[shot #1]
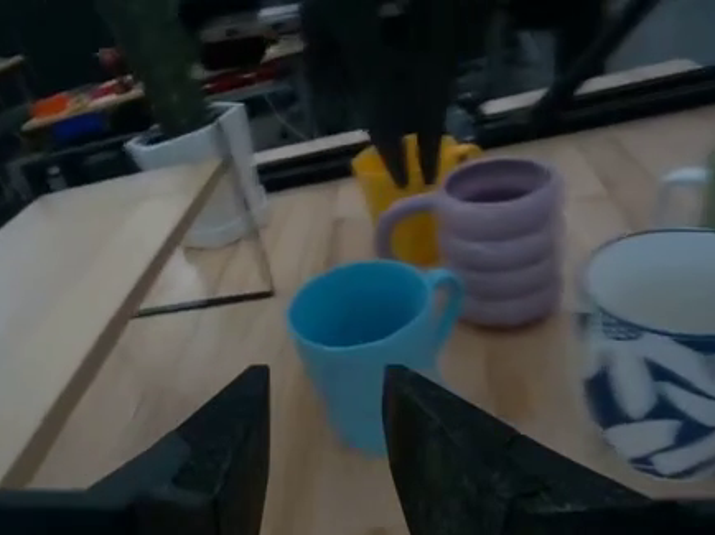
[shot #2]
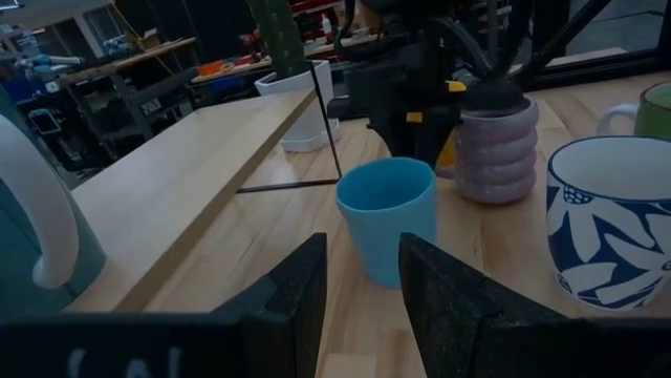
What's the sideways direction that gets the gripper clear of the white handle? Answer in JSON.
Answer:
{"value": "right"}
